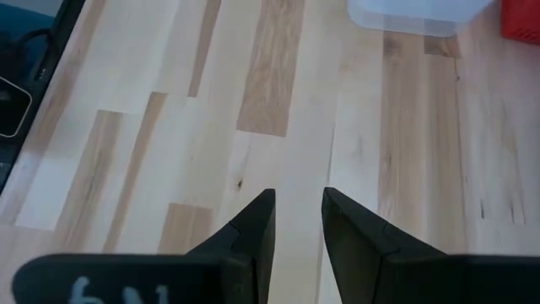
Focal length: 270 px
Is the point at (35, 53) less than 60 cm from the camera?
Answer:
yes
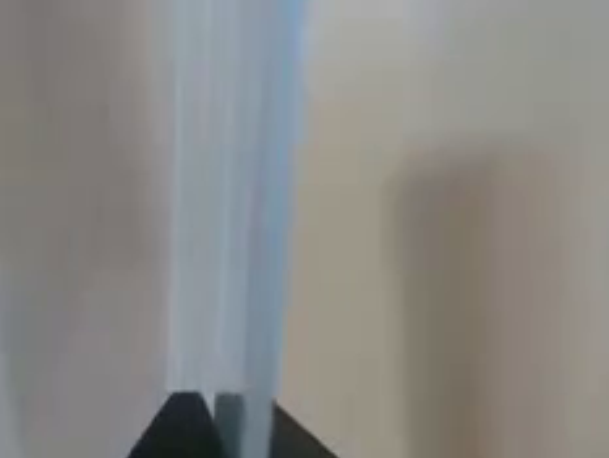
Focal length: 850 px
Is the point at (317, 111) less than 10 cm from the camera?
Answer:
no
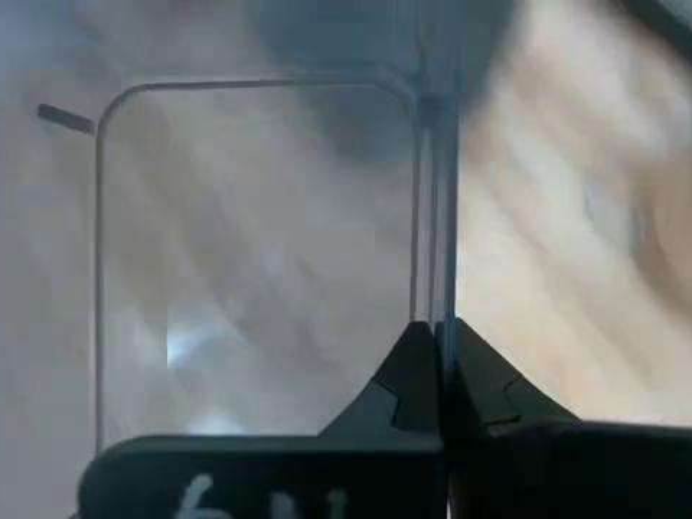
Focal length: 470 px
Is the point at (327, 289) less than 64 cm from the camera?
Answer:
yes
